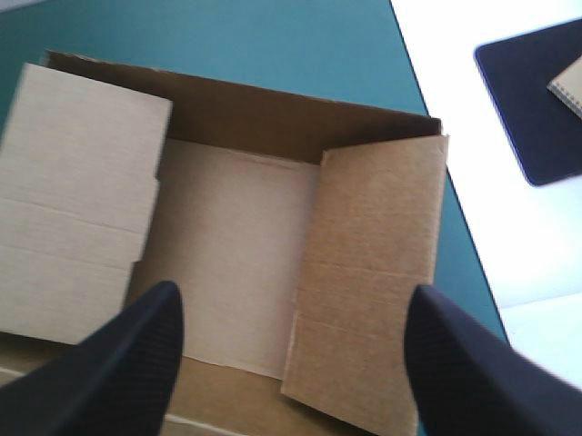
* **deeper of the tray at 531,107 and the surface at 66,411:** the tray at 531,107
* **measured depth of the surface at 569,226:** 412mm
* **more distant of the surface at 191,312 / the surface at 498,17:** the surface at 498,17
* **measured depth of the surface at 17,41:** 449mm
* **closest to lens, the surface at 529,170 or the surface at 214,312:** the surface at 214,312
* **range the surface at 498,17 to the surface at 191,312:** 416mm
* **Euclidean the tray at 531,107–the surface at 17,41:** 509mm
